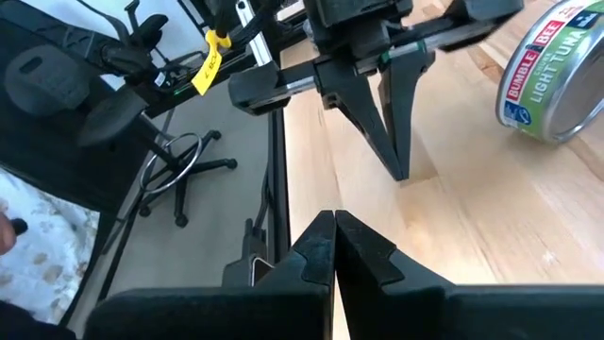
Which is nearer in depth, the can at (553, 80) or the spot at (457, 174)? The can at (553, 80)
Can you measure the can at (553, 80) to the spot at (22, 140)? Round it. Approx. 83 inches
What's the camera's distance to the spot at (104, 213)? Round it. Approx. 74 inches
So is the spot at (41, 117) further from the camera than 50 inches, would you say? (yes/no) Yes
